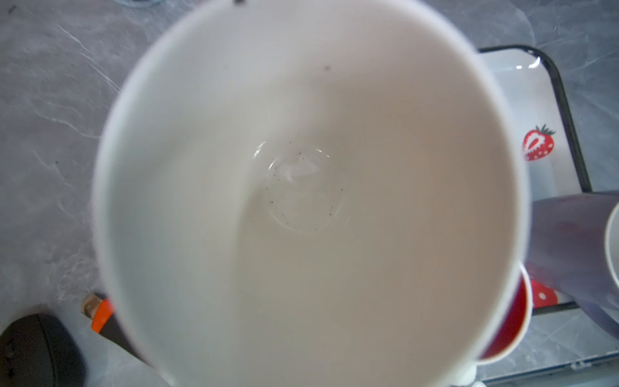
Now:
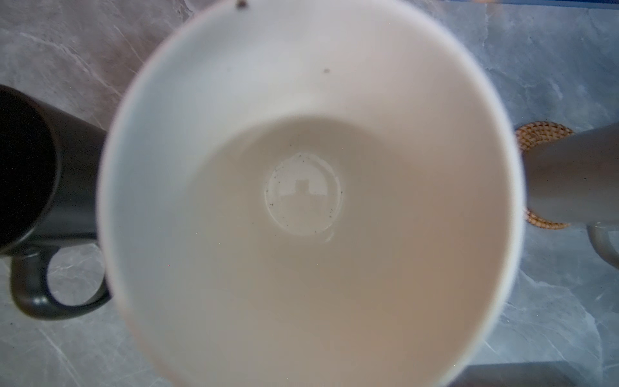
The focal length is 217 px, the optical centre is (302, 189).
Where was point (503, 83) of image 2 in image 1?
out of view
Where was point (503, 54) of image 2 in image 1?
out of view
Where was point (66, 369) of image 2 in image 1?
[113, 90]
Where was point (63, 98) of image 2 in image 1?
out of view
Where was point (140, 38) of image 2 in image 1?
out of view
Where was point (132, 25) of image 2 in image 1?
out of view
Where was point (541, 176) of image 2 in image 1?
out of view
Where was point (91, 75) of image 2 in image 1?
out of view
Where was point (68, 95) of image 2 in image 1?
out of view
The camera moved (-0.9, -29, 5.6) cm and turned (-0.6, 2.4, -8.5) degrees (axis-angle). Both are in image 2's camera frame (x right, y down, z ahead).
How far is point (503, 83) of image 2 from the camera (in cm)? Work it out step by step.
Match in image 1: out of view, so can't triangulate
Estimated depth ≈ 24.3 cm
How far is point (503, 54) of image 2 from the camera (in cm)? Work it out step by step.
Match in image 1: out of view, so can't triangulate
Estimated depth ≈ 24.7 cm
